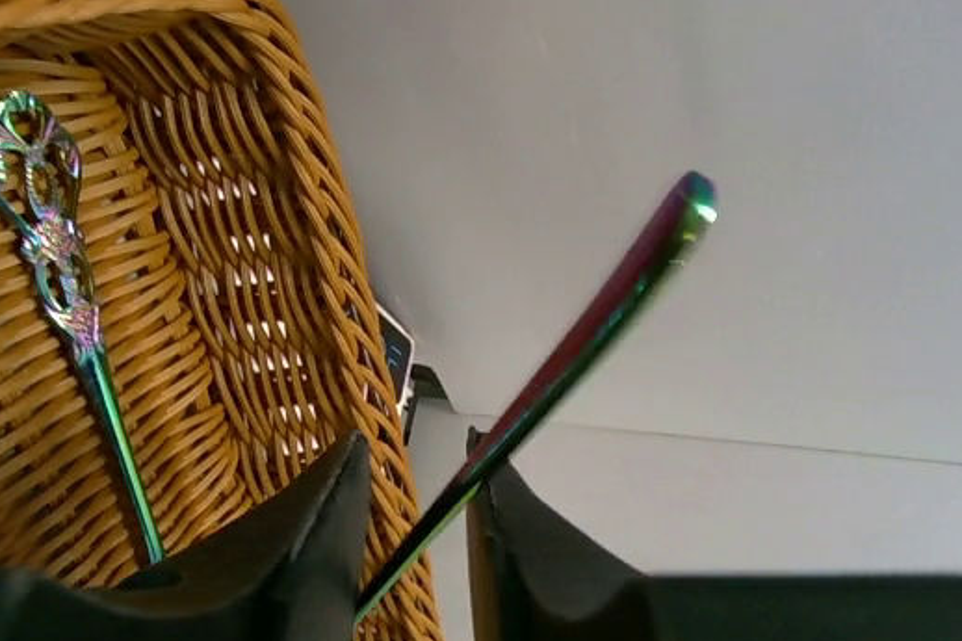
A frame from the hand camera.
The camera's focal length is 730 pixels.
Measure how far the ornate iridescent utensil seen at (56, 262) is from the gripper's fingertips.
Approx. 0.101 m

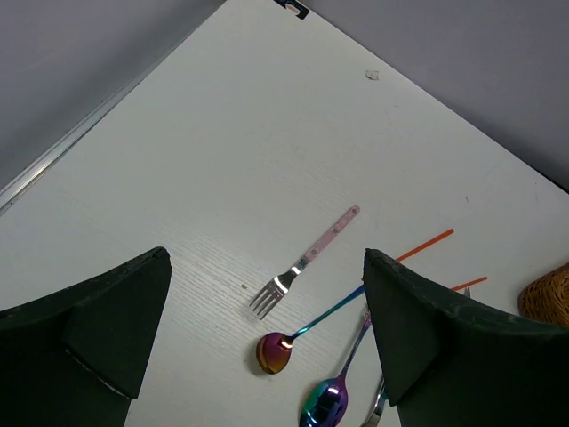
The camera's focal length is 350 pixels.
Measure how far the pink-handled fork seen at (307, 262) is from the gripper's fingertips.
Approx. 0.296 m

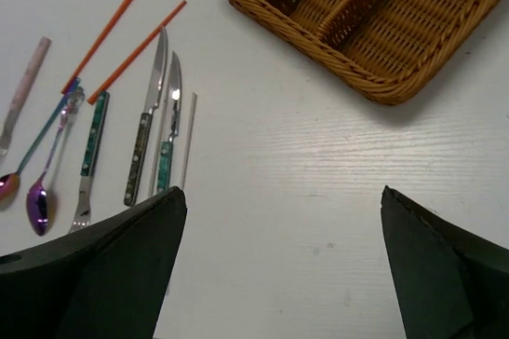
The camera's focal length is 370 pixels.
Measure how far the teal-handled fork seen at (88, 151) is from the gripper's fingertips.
Approx. 0.406 m

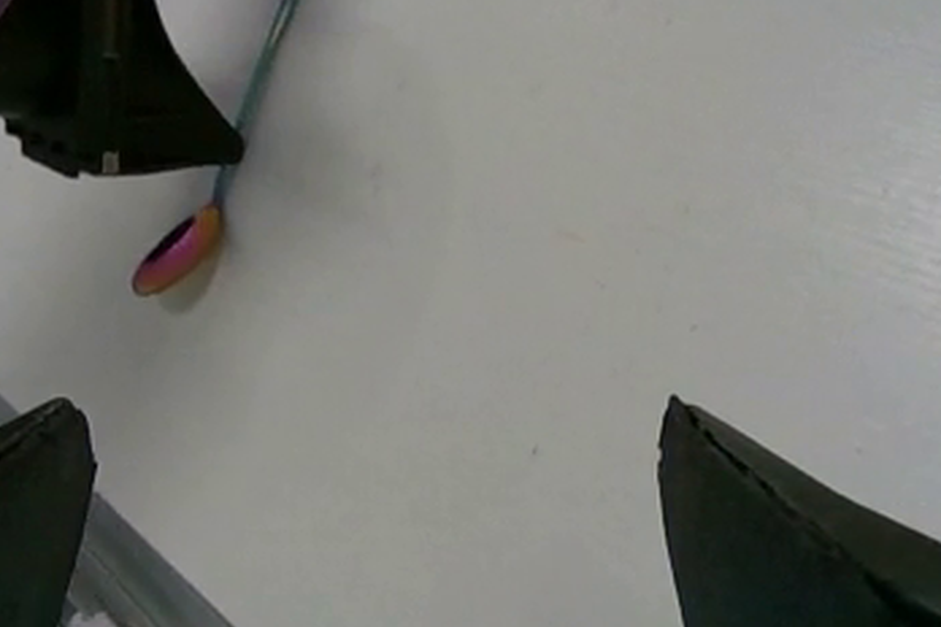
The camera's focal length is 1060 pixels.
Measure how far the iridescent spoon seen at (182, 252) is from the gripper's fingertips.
Approx. 0.360 m

